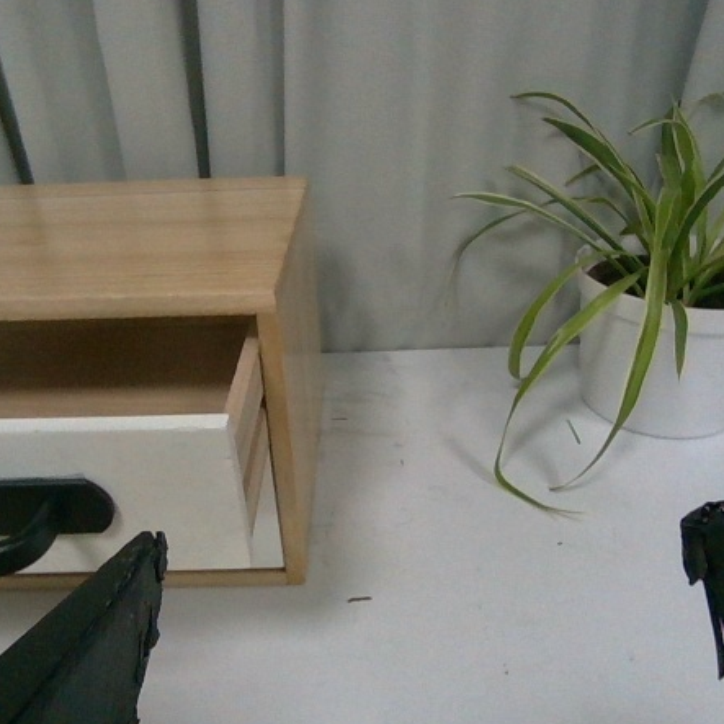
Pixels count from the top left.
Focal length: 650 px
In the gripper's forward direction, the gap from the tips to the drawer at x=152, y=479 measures 12.9 centimeters.
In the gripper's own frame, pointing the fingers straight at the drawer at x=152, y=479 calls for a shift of 8.6 centimeters left and 9.1 centimeters down.
